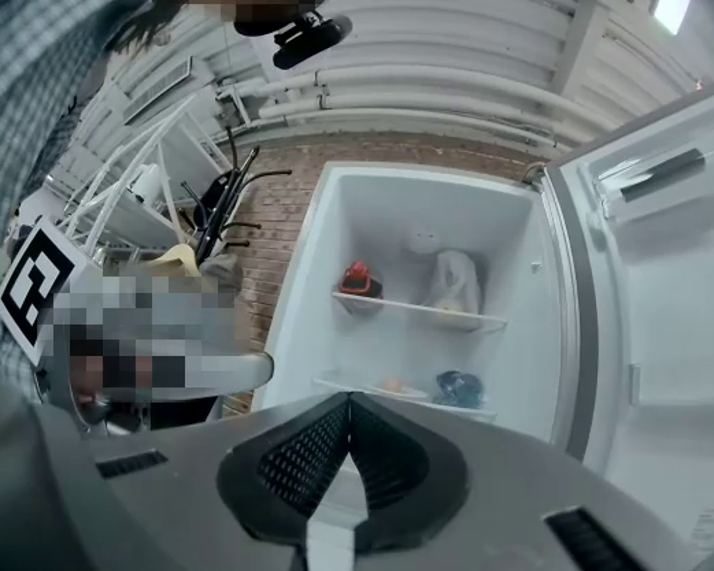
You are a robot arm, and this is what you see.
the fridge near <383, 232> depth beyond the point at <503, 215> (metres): 0.17
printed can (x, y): Not found
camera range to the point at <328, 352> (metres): 0.50
